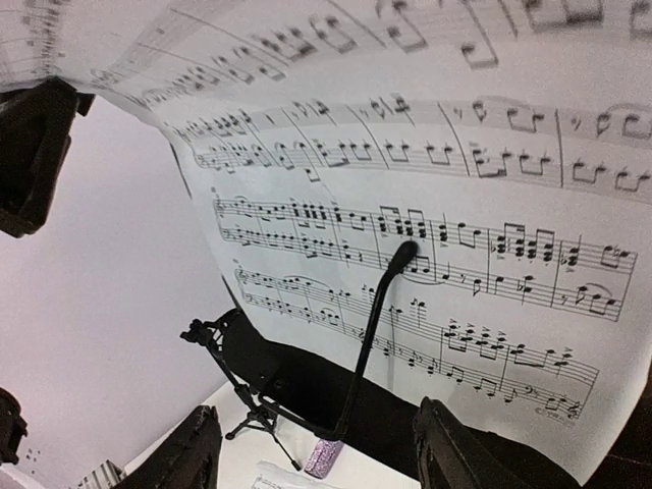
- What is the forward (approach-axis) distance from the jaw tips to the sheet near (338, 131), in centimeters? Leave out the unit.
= 4.3
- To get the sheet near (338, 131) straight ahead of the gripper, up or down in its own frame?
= up
